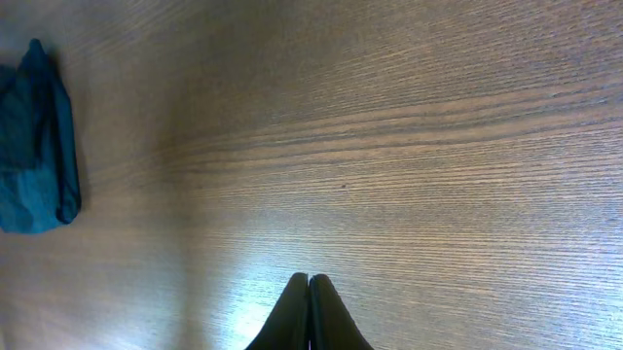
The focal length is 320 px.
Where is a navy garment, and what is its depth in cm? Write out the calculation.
Position in the image: (40, 189)
Edge pixels: (40, 43), (40, 231)
Apparent size = 231 - 43 = 188 px
Actual size: about 28.4 cm
Depth = focal length * actual size / apparent size = 320 * 28.4 / 188 = 48.3 cm
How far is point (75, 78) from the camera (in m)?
0.450
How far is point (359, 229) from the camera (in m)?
0.255
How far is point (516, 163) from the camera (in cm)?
19.7
